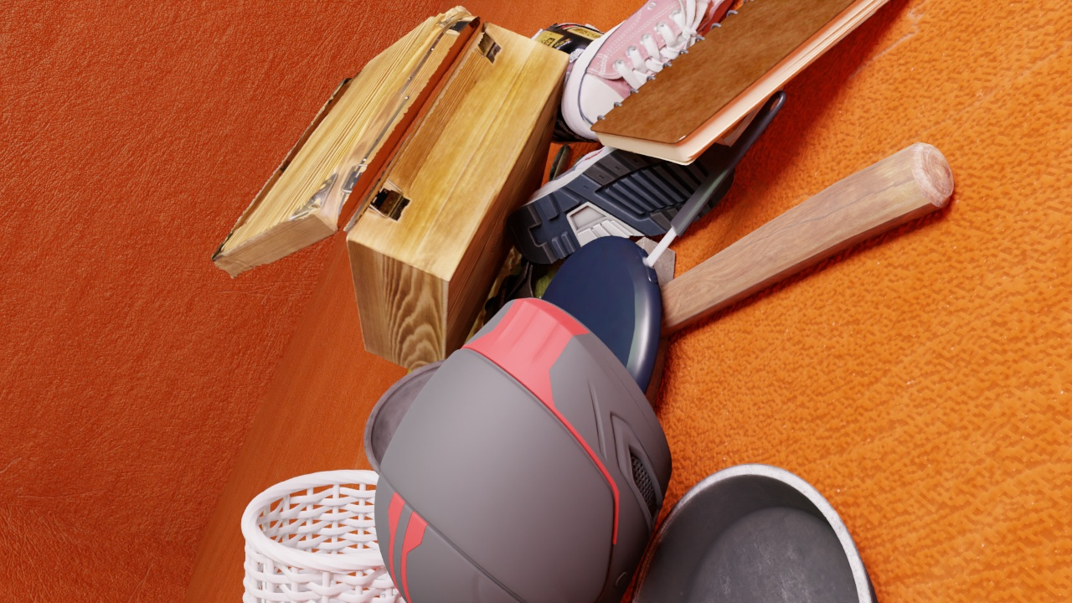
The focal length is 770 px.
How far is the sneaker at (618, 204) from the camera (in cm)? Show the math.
Edge pixels: (509, 218), (723, 163)
Actual size parallel to the image plane ~ 20.3 cm
Size in pixels = sqrt((723 - 509)**2 + (218 - 163)**2) = 221 px
Distance = focal length * actual size / size in pixels = 770 * 20.3 / 221 = 70.7 cm
